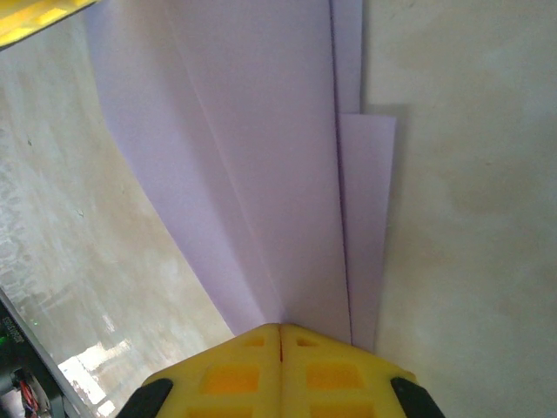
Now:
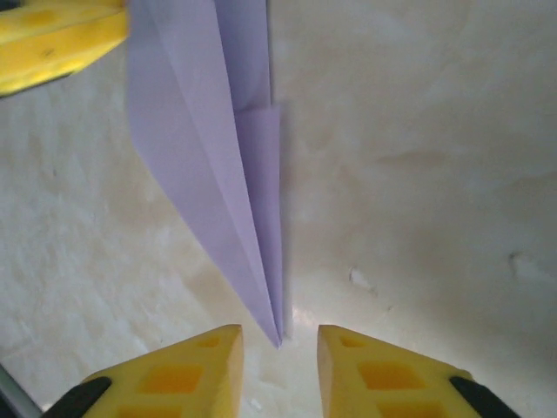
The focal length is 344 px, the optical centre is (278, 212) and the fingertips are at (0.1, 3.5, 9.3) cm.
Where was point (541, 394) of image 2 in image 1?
out of view
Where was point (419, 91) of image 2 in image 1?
out of view
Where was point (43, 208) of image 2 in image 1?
[26, 182]
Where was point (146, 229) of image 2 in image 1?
[146, 253]
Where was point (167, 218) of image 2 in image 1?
[171, 248]
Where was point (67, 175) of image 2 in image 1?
[42, 147]
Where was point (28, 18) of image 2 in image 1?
out of view
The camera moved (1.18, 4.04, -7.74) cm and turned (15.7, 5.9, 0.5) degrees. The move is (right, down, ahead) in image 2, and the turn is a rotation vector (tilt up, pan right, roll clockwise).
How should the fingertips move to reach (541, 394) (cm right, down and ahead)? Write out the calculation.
Match in image 1: out of view, so can't triangulate
Estimated depth ≈ 9.9 cm
Right of the camera = (x − centre x) × depth / focal length = (541 − 278) × 9.9 / 344 = 7.6 cm
Down from the camera = (y − centre y) × depth / focal length = (394 − 212) × 9.9 / 344 = 5.2 cm
Offset = (right, down, depth) − fingertips = (7.6, 5.2, 9.9) − (0.1, 3.5, 9.3) = (7.5, 1.7, 0.6) cm
Would closing now pinch that exact spot? no
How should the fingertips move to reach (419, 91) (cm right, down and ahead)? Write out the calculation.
Match in image 1: out of view, so can't triangulate
Estimated depth ≈ 11.3 cm
Right of the camera = (x − centre x) × depth / focal length = (419 − 278) × 11.3 / 344 = 4.6 cm
Down from the camera = (y − centre y) × depth / focal length = (91 − 212) × 11.3 / 344 = -4.0 cm
Offset = (right, down, depth) − fingertips = (4.6, -4.0, 11.3) − (0.1, 3.5, 9.3) = (4.5, -7.5, 2.0) cm
Would closing now pinch that exact spot? no
